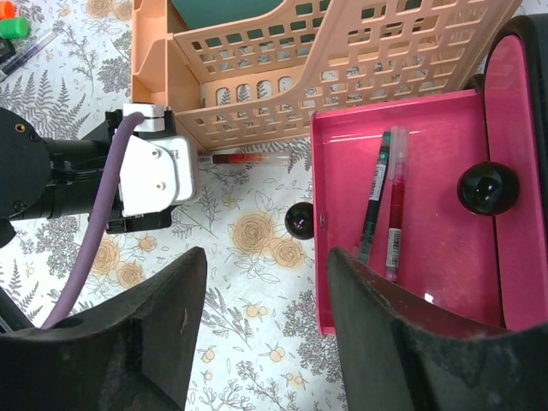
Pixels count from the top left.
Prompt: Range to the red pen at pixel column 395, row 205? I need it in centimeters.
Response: Its depth is about 28.8 cm.

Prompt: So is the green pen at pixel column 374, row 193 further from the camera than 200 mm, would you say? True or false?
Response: true

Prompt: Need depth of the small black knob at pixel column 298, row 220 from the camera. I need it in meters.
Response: The depth is 0.292 m.

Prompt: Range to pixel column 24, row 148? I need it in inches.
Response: I'd say 7.2 in.

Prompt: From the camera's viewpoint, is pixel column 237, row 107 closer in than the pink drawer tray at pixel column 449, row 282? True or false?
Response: false

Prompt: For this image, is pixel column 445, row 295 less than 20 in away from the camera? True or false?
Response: true

